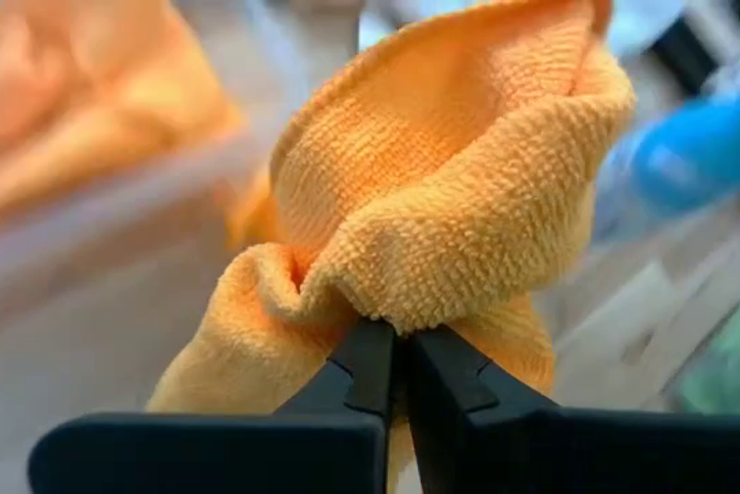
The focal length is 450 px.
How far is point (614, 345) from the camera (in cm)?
40.6
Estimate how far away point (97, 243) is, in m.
0.306
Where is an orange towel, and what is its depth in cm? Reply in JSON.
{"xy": [389, 309], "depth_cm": 9.3}
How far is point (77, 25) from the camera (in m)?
0.203
